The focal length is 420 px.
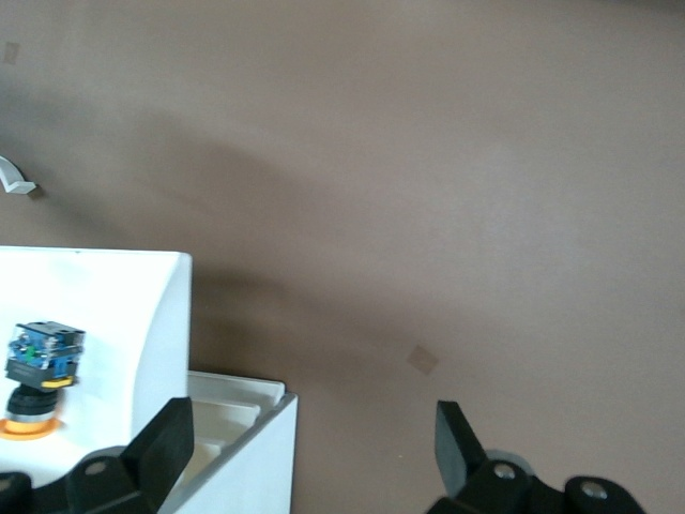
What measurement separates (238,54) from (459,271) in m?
0.38

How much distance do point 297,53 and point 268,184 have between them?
16.1 cm

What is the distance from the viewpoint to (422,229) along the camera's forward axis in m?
0.47

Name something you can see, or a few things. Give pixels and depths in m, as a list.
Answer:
- button [37, 369]: 0.287 m
- open drawer [250, 458]: 0.364 m

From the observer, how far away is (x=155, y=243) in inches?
21.22

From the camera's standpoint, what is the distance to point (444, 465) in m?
0.13

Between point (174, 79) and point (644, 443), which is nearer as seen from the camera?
point (644, 443)

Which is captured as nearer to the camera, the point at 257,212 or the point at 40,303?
the point at 40,303

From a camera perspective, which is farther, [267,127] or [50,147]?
[50,147]

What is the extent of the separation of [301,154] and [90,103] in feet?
1.03

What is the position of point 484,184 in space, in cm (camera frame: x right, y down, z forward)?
(15.2, -8.1, 45.1)

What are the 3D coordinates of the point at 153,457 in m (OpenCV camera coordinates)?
(-0.056, 0.058, 0.119)

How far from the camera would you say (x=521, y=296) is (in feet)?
1.46

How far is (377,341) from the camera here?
479mm

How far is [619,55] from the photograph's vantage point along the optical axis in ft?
1.38

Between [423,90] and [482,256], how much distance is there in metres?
0.20

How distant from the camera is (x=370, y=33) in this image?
0.48 meters

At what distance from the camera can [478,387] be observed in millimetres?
455
